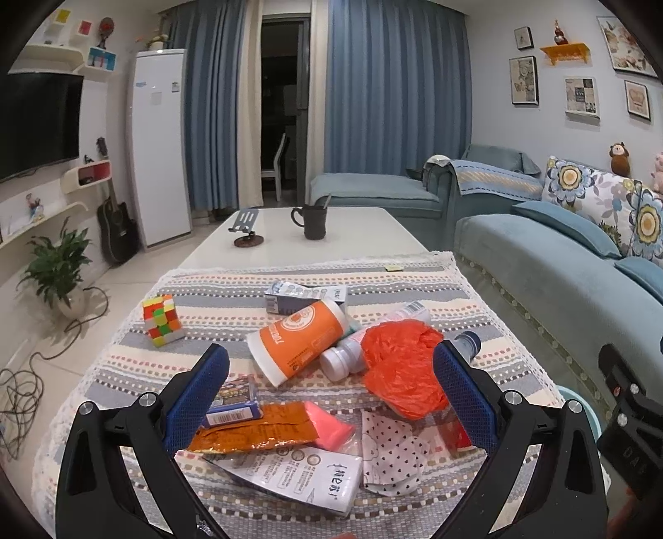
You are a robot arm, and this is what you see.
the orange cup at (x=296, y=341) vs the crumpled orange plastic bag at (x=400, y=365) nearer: the crumpled orange plastic bag
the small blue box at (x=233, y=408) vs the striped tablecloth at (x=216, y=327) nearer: the small blue box
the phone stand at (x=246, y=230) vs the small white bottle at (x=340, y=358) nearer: the small white bottle
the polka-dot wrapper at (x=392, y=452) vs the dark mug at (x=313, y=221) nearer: the polka-dot wrapper
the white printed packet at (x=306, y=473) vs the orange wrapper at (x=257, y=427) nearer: the white printed packet
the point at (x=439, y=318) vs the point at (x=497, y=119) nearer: the point at (x=439, y=318)
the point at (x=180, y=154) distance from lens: 1666 mm
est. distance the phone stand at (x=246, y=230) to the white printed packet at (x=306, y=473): 646 mm
